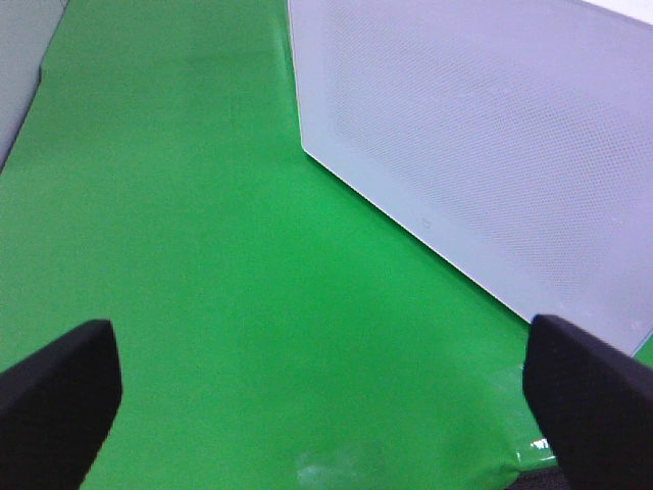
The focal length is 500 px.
Prompt: From the camera, how far is the microwave door at (490, 153)? Tell me briefly.
Response: From the viewpoint of this photo, the microwave door at (490, 153) is 31.0 centimetres away.

Prompt: Assess if point (565, 50) is at a larger distance from the camera than point (287, 457).
Response: nope

Prompt: how far is the microwave door at (490, 153) from point (405, 354) in real life
Tell me briefly.
Response: The estimated distance from the microwave door at (490, 153) to point (405, 354) is 16.5 centimetres.

